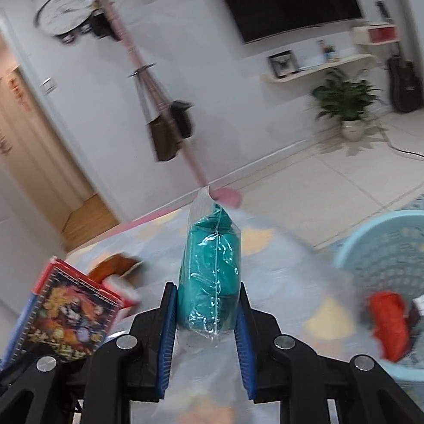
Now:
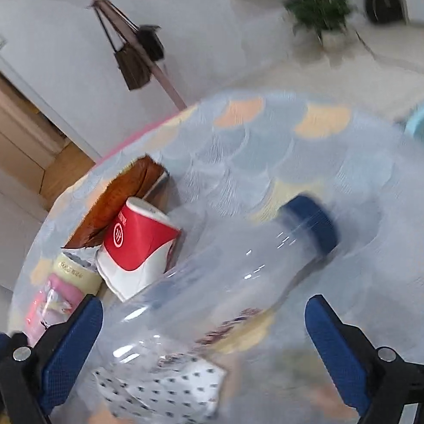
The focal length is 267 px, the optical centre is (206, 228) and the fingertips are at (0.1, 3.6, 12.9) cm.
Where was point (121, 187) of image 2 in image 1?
[106, 268]
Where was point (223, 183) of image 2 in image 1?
[172, 277]
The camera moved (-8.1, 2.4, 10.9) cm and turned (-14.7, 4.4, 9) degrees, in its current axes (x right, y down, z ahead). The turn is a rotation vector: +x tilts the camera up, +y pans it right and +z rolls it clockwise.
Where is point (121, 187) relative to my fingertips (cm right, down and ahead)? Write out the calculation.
In image 1: (106, 268)
Lens distortion: too large to triangulate
Estimated depth: about 20.0 cm
Right of the camera: about -6.6 cm
Down from the camera: about -3.2 cm
From the fingertips = (right, down, depth) - fingertips = (-6.6, -3.2, 20.0) - (0.1, 3.6, 12.9) = (-6.7, -6.8, 7.1) cm
Would the fingertips close on that exact spot? no
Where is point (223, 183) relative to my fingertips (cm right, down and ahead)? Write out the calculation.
In image 1: (172, 277)
Lens distortion: small
Without the rotation = (172, 277) rotated by (14.7, -4.4, -9) degrees = (154, 215)
Shift in x = 154 - 223 = -69 px
Pixels from centre = 154 - 206 = -52 px
Depth = (focal length * move right - pixels from centre * move ahead) / shift = (267 * (-8.1) - (-52) * 10.9) / (-69) = (-2162.7 - (-566.8)) / (-69) = -1595.9 / (-69) = 23.1 cm
Right of the camera = (x - centre x) * depth / focal length = (223 - 206) * 23.1 / 267 = 1.5 cm
Down from the camera = (y - centre y) * depth / focal length = (183 - 228) * 23.1 / 267 = -3.9 cm
From the fingertips = (right, down, depth) - fingertips = (1.5, -3.9, 23.1) - (0.1, 3.6, 12.9) = (1.4, -7.5, 10.2) cm
Would the fingertips close on that exact spot? no
